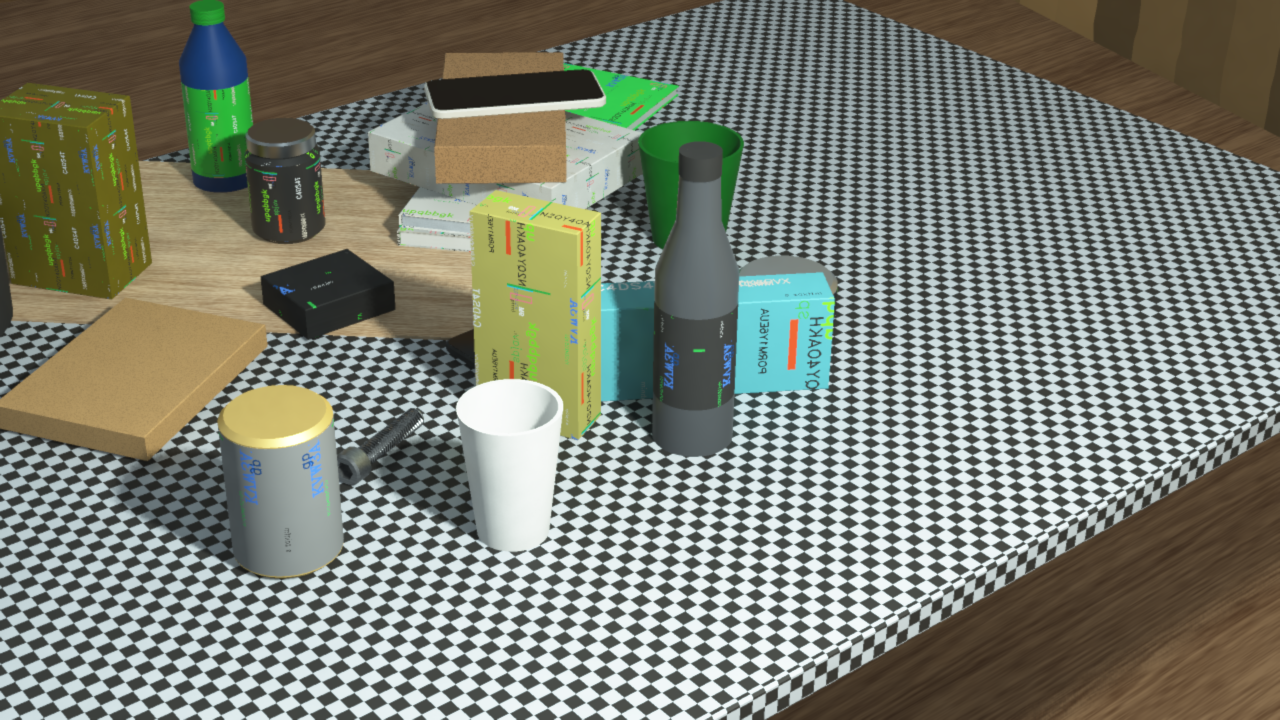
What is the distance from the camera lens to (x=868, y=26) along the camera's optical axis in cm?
215.8

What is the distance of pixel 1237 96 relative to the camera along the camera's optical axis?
378.3 centimetres

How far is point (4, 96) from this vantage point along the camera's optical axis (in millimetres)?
3810

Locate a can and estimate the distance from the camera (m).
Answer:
(281, 481), 1.214 m

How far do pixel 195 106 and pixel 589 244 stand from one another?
0.545m

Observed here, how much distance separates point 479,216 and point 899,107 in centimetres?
73.5

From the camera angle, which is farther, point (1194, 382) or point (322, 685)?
point (1194, 382)

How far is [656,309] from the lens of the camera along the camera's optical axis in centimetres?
134.9

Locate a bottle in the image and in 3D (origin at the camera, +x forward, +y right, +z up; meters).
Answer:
[215, 101], at (1.712, -0.383, 0.233)

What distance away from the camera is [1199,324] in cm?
156.8

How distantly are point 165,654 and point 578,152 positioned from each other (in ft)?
2.165

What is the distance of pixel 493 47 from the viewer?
4.071 m

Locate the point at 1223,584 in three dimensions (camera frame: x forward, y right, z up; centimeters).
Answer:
(246.2, 75.7, -29.1)

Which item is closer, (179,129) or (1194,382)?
(1194,382)

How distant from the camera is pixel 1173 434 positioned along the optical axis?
1.422 metres

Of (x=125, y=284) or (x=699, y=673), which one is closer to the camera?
(x=699, y=673)

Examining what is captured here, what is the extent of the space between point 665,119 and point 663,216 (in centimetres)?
29.8

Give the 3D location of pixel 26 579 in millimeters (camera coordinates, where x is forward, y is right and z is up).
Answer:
(1253, -405, -145)

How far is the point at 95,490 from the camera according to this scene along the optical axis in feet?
4.406
